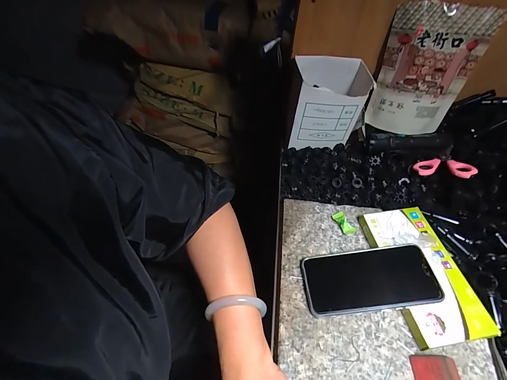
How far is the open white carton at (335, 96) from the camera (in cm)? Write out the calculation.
Edges: (330, 56), (330, 148)
Real size ≈ 16.9 cm
Size in the image = 148 − 56 = 92 px
Focal length ≈ 250 px
Depth = focal length × real size ÷ size in the image = 250 × 16.9 ÷ 92 = 45.9 cm
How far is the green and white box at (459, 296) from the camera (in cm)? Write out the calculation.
Edges: (383, 211), (462, 342)
Real size ≈ 20.3 cm
Size in the image = √((462 − 383)² + (342 − 211)²) = 153 px
Depth = focal length × real size ÷ size in the image = 250 × 20.3 ÷ 153 = 33.2 cm
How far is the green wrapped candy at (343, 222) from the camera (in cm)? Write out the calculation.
Edges: (335, 212), (351, 233)
Real size ≈ 4.0 cm
Size in the image = √((351 − 335)² + (233 − 212)²) = 26 px
Depth = focal length × real size ÷ size in the image = 250 × 4.0 ÷ 26 = 38.5 cm
